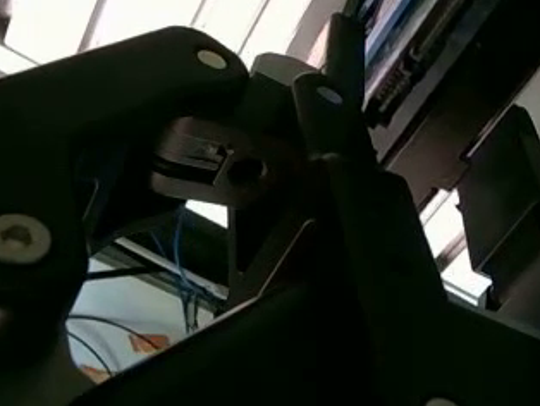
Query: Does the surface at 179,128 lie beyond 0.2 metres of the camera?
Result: no
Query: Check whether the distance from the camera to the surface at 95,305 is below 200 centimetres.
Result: yes
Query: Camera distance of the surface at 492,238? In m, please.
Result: about 0.122 metres
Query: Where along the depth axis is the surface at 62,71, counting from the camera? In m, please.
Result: about 0.094 metres
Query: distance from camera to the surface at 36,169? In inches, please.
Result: about 3.1 inches
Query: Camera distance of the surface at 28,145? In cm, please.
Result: about 8.1 centimetres
